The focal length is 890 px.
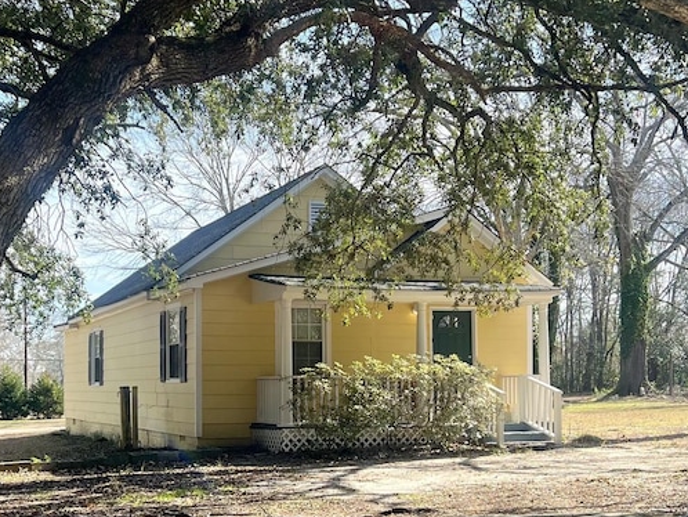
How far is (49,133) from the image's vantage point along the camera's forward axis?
21.6ft

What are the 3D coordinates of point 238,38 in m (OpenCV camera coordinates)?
(-0.93, -1.93, 7.81)

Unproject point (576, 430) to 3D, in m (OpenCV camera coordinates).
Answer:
(4.75, 3.52, 18.35)

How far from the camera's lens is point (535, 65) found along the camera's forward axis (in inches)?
374

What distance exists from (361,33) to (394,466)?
598 centimetres

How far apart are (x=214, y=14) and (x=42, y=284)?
5.80 meters

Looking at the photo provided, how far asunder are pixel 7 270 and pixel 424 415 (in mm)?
6995

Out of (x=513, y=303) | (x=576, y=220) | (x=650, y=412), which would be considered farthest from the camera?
(x=650, y=412)

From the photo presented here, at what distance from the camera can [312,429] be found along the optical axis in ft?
47.6

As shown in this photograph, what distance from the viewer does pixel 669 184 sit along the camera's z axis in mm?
35521

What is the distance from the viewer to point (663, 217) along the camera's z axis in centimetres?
3573

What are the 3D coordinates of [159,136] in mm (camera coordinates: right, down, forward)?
(-2513, -1666, 12100)

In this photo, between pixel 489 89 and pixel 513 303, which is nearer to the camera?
pixel 489 89

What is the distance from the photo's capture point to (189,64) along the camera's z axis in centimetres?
748

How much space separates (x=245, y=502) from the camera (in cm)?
925

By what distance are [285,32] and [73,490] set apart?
234 inches

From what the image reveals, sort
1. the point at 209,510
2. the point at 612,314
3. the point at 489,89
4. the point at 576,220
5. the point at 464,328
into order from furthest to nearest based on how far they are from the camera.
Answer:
1. the point at 612,314
2. the point at 464,328
3. the point at 576,220
4. the point at 489,89
5. the point at 209,510

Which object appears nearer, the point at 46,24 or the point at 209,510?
the point at 209,510

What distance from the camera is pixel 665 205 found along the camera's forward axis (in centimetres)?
3624

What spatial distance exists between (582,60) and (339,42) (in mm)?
2702

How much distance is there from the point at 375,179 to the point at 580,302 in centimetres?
3732

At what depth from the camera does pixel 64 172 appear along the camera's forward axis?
10927 mm

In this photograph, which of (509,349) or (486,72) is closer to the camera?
(486,72)
